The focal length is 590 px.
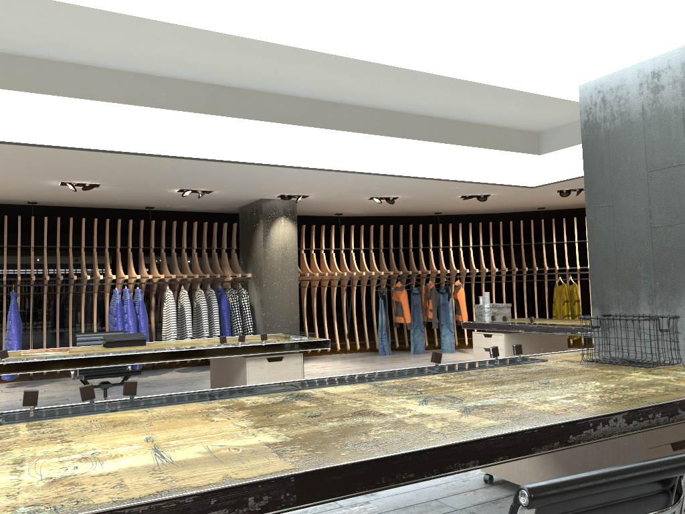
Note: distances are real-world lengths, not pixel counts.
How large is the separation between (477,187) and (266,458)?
26.8 ft

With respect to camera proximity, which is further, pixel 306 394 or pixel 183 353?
pixel 183 353

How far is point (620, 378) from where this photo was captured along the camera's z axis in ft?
9.53

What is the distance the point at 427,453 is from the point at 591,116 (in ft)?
9.70

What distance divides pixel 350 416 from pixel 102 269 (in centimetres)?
1538

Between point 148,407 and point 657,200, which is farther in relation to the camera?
point 657,200

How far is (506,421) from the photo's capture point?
6.69ft

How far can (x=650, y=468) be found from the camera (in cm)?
114

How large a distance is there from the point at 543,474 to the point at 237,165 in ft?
16.9

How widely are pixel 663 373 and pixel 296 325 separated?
732 centimetres

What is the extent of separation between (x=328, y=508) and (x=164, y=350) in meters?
2.30

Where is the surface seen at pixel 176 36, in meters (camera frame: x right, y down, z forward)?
(-1.00, -1.27, 3.58)

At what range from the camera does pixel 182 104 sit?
4280mm

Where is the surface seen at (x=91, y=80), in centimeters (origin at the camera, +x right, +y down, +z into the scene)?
(-169, -112, 399)

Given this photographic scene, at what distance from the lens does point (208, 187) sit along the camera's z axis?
8631mm

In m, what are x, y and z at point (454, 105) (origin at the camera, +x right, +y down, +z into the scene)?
(0.96, -1.21, 5.08)

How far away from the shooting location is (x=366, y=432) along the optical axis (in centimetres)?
194

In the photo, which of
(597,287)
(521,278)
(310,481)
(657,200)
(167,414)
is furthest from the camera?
(521,278)

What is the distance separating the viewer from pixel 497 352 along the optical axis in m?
3.66

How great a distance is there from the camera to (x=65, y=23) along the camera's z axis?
3.37m

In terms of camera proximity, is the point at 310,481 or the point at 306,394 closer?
the point at 310,481

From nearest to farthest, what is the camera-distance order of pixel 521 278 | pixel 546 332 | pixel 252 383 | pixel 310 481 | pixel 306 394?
pixel 310 481 < pixel 306 394 < pixel 252 383 < pixel 546 332 < pixel 521 278

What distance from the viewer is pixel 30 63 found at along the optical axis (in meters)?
3.81
